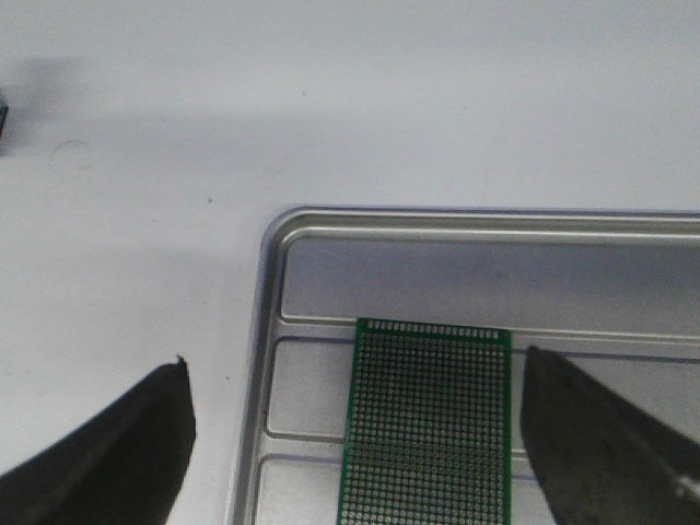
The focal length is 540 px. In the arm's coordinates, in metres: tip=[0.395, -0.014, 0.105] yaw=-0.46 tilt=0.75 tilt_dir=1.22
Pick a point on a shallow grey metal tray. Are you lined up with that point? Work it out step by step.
Shallow grey metal tray: pixel (598, 289)
Going straight down, the gripper lands at: (385, 429)
Error right in the image ≈ 0.086 m
Error up in the image ≈ 0.052 m
Image right, in the arm's axes = (cos(yaw), sin(yaw)) = (cos(-0.46), sin(-0.46)) = (0.896, -0.444)
Image up, in the arm's axes = (-sin(yaw), cos(yaw)) = (0.444, 0.896)
Move = error right · image right + error up · image up = 0.086 · (0.896, -0.444) + 0.052 · (0.444, 0.896) = (0.100, 0.008) m
Goal = tip + move = (0.395, -0.014) + (0.100, 0.008) = (0.495, -0.006) m
Length of the move = √(0.100² + 0.008²) = 0.100 m
Lined up (within 0.02 m)? 0.100 ≥ 0.02, so no
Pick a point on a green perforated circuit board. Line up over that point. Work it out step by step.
Green perforated circuit board: pixel (427, 458)
Going straight down, the gripper lands at: (385, 429)
Error right in the image ≈ 0.015 m
Error up in the image ≈ -0.009 m
Image right, in the arm's axes = (cos(yaw), sin(yaw)) = (cos(-0.46), sin(-0.46)) = (0.896, -0.444)
Image up, in the arm's axes = (-sin(yaw), cos(yaw)) = (0.444, 0.896)
Move = error right · image right + error up · image up = 0.015 · (0.896, -0.444) + (-0.009) · (0.444, 0.896) = (0.009, -0.015) m
Goal = tip + move = (0.395, -0.014) + (0.009, -0.015) = (0.404, -0.029) m
Length of the move = √(0.009² + (-0.015)²) = 0.017 m
Lined up already (within 0.02 m)? 0.017 < 0.02, so yes
